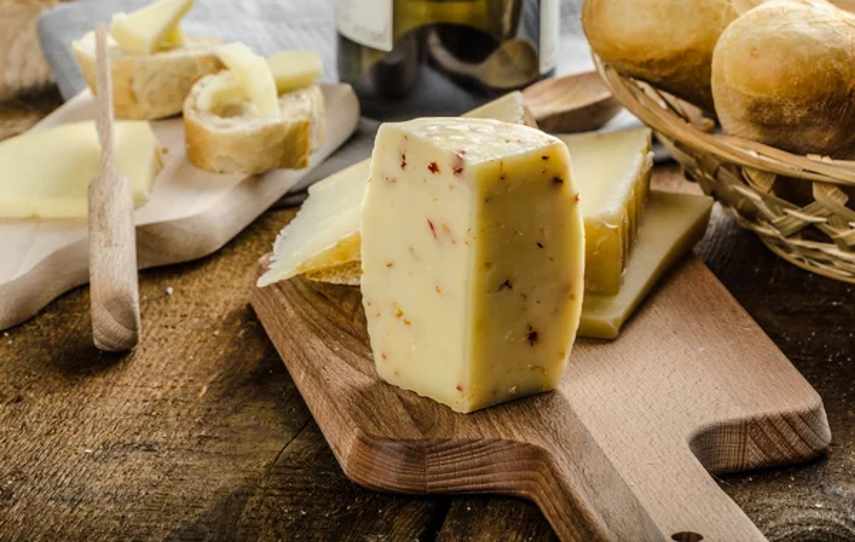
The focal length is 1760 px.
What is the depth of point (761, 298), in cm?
56.7
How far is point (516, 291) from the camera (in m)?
0.465
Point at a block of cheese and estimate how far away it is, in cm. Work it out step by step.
Position in the image: (470, 258)
Endpoints: (462, 119), (479, 407)
Size in the image = √((479 − 462)² + (407 − 119)²) = 289 px
Physical size ≈ 7.6 cm
Depth = focal length × physical size / size in the image = 1760 × 7.6 / 289 = 46.3 cm
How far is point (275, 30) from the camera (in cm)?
78.6
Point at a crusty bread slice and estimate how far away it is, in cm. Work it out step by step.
Position in the image: (150, 74)
Endpoints: (83, 76), (221, 69)
Size in the image = √((221 − 83)² + (76 − 69)²) = 138 px
Physical size ≈ 5.3 cm
Depth = focal length × physical size / size in the image = 1760 × 5.3 / 138 = 67.6 cm
